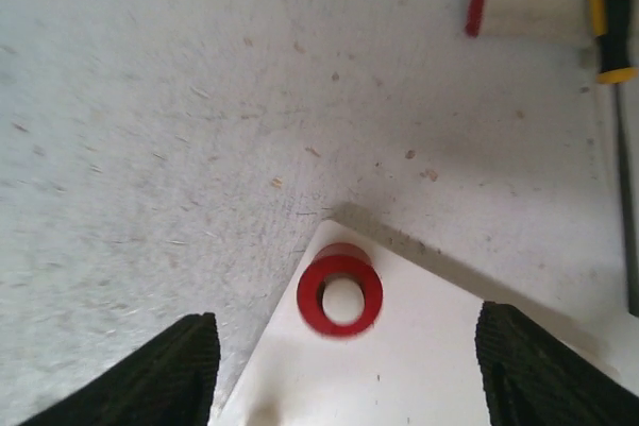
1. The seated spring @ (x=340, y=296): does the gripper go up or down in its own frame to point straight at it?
down
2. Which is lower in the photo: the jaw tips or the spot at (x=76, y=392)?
the spot at (x=76, y=392)
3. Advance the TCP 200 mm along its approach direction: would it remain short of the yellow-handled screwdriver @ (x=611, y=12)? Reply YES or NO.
NO
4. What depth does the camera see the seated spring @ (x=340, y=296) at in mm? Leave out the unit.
135
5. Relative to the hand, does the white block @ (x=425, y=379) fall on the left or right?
right
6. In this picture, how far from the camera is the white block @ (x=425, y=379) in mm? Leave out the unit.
195
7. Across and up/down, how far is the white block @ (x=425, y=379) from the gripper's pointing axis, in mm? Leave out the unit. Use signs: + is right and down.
(40, 97)
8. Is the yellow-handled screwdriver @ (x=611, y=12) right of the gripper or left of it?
right
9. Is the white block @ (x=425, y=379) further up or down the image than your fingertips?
down
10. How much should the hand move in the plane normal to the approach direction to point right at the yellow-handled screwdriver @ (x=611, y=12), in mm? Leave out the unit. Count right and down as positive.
(121, -60)
